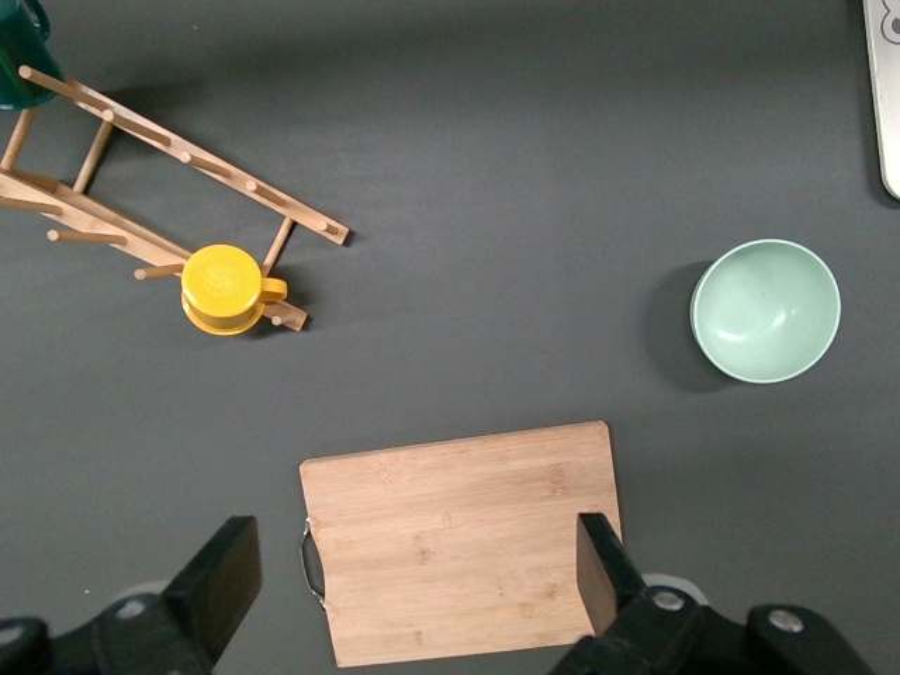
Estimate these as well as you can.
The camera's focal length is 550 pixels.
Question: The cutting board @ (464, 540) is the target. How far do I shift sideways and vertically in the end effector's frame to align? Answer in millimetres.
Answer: Right 21 mm, then down 187 mm

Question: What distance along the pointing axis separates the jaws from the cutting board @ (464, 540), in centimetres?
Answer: 40.7 cm

